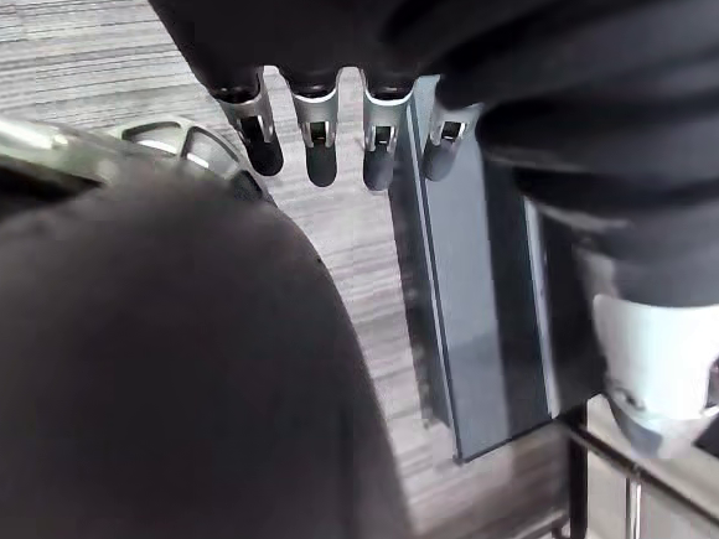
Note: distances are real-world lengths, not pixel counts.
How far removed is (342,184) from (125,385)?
0.59 metres

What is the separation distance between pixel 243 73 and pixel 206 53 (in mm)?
12

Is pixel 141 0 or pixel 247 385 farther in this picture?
pixel 141 0

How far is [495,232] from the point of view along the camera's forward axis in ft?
1.94

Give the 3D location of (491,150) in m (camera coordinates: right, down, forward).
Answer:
(0.026, -0.024, 0.075)

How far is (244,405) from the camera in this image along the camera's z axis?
83mm

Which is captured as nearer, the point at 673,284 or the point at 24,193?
the point at 673,284

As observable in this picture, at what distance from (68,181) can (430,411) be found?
31.78 inches

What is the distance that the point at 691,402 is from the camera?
3.65 inches

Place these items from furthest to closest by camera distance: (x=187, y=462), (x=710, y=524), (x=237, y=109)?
1. (x=710, y=524)
2. (x=237, y=109)
3. (x=187, y=462)

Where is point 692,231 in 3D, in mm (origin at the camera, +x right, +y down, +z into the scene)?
(54, -6, 60)

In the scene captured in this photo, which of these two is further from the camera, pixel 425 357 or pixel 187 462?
pixel 425 357

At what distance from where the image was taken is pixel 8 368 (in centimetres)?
6.7

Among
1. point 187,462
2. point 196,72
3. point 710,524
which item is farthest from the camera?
point 710,524

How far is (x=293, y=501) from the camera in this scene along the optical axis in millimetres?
72

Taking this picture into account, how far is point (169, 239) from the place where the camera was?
109mm

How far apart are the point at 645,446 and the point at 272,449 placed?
110 millimetres

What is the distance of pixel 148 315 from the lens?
0.279 feet

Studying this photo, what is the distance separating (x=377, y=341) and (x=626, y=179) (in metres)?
0.69

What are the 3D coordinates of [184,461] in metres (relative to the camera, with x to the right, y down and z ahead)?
(-0.031, 0.034, 0.068)

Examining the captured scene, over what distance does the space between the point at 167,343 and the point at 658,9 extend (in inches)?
3.90

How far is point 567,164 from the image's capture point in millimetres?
63

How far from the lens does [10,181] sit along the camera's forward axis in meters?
0.10
